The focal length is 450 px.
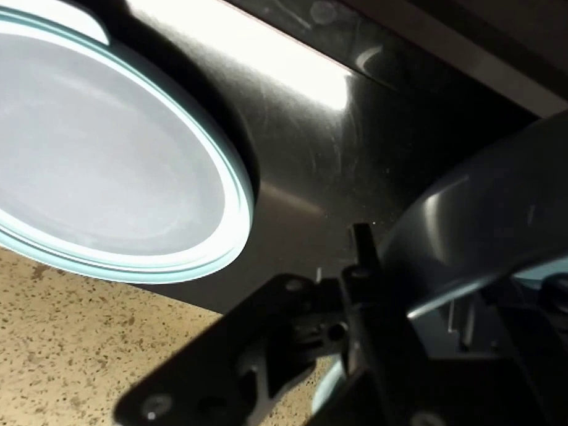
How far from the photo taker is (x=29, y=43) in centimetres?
22.5

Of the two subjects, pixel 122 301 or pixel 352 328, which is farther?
pixel 122 301

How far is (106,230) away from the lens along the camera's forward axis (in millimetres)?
345

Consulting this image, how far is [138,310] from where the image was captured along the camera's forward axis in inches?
17.54

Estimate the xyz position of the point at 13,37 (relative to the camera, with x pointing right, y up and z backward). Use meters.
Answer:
(-0.126, 0.082, -0.223)

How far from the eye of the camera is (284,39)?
8.26 inches

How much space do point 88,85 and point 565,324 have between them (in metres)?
0.235

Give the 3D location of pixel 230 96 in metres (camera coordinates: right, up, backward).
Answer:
(-0.027, 0.061, -0.240)

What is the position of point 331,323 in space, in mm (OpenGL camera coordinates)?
(13, -29, -118)

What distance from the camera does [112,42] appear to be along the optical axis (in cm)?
21.2

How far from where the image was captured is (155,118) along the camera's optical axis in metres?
0.249

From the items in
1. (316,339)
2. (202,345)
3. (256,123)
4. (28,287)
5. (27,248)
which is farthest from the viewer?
(28,287)

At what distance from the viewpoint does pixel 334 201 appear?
0.291m

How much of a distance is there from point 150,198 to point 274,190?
0.085 metres

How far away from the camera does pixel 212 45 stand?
0.718 ft

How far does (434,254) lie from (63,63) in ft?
0.676

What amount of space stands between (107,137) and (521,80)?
0.741 ft

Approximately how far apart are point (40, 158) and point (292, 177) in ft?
0.522

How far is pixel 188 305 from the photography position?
47.0 cm

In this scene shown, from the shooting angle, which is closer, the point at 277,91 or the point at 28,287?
the point at 277,91

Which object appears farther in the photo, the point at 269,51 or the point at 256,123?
the point at 256,123

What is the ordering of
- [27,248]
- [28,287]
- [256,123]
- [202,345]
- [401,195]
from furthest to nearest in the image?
[28,287] > [27,248] > [401,195] > [256,123] > [202,345]

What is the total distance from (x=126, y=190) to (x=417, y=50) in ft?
0.668
